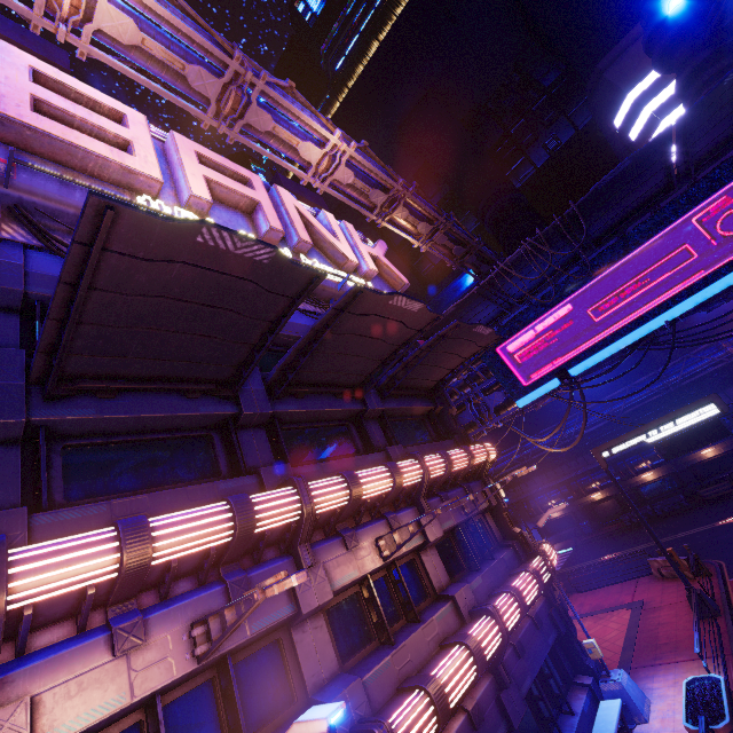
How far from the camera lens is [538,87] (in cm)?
6475

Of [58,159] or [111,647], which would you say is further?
[58,159]

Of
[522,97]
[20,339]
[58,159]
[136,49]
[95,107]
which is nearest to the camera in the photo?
[20,339]

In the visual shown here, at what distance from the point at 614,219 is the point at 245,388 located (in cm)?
1790

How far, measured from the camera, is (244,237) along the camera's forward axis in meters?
6.05

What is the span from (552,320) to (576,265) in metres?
2.89

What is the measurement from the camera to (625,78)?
3869 centimetres

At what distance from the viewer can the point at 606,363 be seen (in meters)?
19.5

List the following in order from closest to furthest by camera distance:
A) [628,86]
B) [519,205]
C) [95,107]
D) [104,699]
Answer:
[104,699] < [95,107] < [628,86] < [519,205]

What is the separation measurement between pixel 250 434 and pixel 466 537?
30.9 feet

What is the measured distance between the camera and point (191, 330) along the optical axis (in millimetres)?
7512

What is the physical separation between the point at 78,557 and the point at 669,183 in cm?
2302

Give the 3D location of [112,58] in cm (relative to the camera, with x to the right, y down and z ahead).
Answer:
(-819, -993, 1184)

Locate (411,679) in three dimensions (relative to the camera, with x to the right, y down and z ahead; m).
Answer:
(0.99, 6.88, 8.05)

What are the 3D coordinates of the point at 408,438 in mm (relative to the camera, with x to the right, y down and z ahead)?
(1744, 2986, 15289)

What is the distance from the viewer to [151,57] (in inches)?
491

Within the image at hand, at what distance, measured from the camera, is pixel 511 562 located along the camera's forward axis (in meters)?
13.8

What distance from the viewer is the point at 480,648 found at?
29.6ft

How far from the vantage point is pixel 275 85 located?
14828mm

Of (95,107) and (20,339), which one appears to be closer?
(20,339)

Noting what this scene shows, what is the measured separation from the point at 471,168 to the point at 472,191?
4009mm

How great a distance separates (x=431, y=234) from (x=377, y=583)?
73.8 ft
